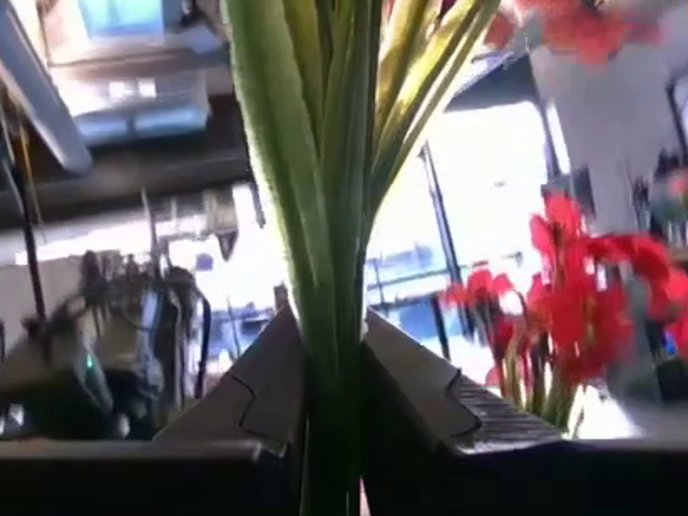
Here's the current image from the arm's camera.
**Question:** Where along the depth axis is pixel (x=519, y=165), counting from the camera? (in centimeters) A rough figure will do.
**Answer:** 398 cm

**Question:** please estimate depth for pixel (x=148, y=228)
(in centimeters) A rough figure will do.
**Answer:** 358 cm

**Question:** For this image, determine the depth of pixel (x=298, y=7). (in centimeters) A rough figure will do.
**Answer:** 9 cm

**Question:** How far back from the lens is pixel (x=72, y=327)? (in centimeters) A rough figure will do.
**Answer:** 39 cm

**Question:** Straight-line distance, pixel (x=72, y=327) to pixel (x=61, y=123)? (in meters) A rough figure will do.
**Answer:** 3.04 m

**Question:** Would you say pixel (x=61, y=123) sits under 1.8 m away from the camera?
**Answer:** No

